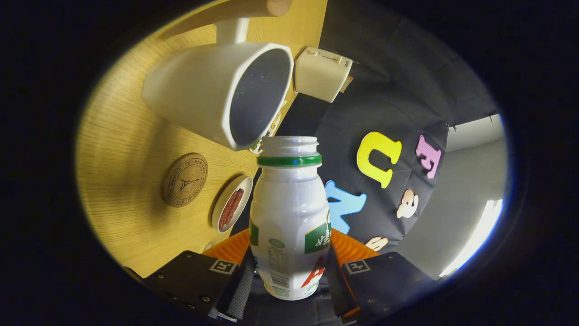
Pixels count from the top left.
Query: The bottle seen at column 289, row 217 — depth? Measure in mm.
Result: About 79 mm.
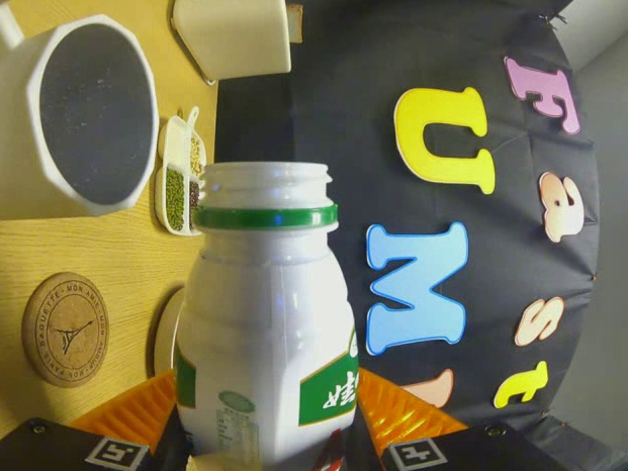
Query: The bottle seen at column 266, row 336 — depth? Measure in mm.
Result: About 78 mm.
